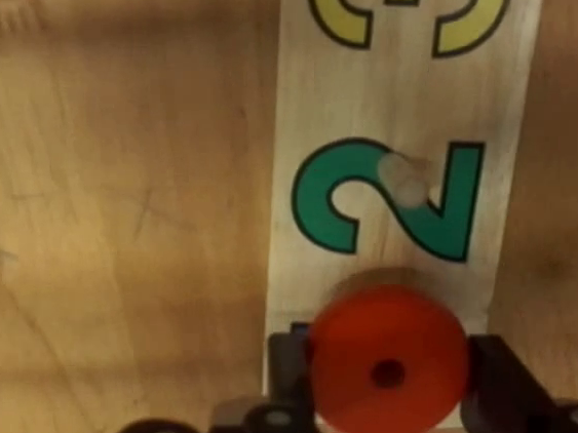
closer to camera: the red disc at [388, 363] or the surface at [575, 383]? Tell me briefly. Looks like the red disc at [388, 363].
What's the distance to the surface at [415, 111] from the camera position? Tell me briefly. 17.8 centimeters, roughly.
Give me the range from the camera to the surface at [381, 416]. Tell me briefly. Roughly 16.4 centimeters from the viewpoint.
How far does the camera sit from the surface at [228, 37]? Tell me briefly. Looks like 17.2 centimeters.
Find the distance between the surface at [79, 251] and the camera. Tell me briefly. 18.4 centimeters.
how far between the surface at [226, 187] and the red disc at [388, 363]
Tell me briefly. Just about 5.7 centimeters.
